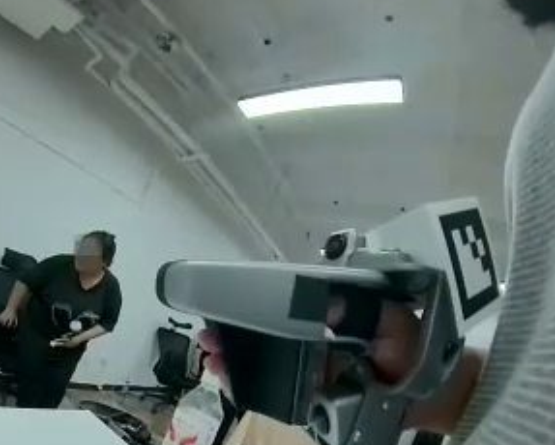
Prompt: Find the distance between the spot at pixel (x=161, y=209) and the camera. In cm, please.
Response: About 319.7 cm from the camera.

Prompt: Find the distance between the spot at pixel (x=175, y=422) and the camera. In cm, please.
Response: About 32.9 cm from the camera.

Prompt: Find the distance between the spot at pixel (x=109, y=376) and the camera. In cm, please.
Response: About 241.7 cm from the camera.

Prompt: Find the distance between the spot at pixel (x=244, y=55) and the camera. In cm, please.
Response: About 277.9 cm from the camera.

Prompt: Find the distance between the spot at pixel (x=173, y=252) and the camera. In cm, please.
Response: About 335.0 cm from the camera.

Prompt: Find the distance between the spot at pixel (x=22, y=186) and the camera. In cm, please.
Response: About 173.6 cm from the camera.

